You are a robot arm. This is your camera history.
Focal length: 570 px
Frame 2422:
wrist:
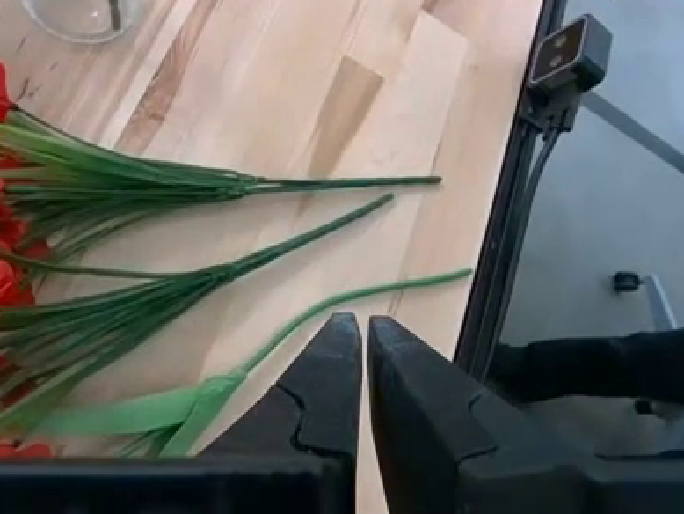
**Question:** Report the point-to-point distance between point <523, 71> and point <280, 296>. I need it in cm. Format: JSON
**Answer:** {"value_cm": 26.4}

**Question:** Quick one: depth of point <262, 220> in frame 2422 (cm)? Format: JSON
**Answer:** {"value_cm": 31.5}

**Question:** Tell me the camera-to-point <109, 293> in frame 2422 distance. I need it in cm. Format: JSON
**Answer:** {"value_cm": 25.7}

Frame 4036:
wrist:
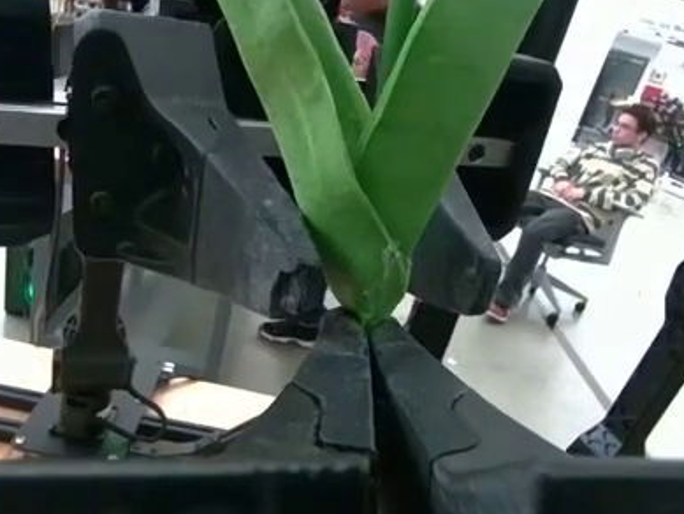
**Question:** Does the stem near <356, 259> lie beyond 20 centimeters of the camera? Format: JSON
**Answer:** {"value": false}

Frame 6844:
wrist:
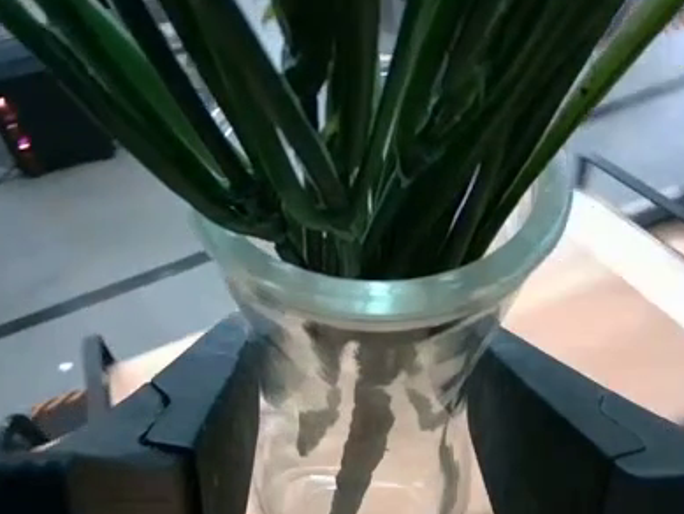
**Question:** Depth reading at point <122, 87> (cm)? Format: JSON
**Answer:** {"value_cm": 5.9}

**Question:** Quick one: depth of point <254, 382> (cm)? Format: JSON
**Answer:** {"value_cm": 9.1}

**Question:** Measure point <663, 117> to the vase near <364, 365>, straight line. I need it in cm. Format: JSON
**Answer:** {"value_cm": 263.1}

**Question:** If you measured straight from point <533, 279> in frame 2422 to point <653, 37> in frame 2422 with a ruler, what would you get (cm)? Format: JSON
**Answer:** {"value_cm": 113.3}

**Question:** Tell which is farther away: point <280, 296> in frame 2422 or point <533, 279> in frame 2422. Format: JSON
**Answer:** {"value": "point <533, 279> in frame 2422"}

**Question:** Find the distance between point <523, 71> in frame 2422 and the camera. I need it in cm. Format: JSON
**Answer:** {"value_cm": 43.2}

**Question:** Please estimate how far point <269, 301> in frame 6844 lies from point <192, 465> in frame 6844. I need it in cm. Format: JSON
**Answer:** {"value_cm": 2.1}

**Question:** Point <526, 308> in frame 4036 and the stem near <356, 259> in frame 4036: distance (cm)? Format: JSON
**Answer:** {"value_cm": 364.2}

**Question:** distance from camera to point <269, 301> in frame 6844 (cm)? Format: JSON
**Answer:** {"value_cm": 7.1}

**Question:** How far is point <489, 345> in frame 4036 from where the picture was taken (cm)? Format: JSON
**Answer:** {"value_cm": 298.5}

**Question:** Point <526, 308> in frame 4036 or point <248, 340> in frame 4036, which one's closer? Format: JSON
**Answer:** {"value": "point <248, 340> in frame 4036"}

